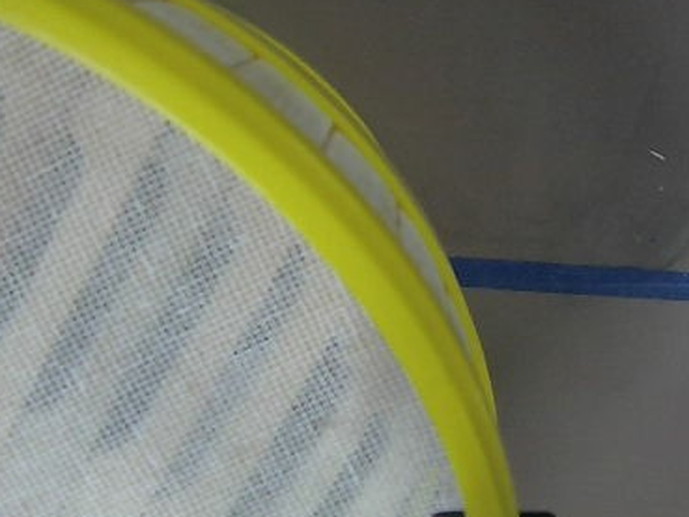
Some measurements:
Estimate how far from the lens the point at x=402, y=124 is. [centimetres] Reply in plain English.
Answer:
Along the camera's viewing axis, the point at x=402, y=124 is 25.8 cm out.
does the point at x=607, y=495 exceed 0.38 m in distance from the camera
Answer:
Nope
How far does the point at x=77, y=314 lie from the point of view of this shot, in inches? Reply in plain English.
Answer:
The point at x=77, y=314 lies at roughly 5.9 in from the camera.
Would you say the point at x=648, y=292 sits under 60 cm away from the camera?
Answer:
Yep
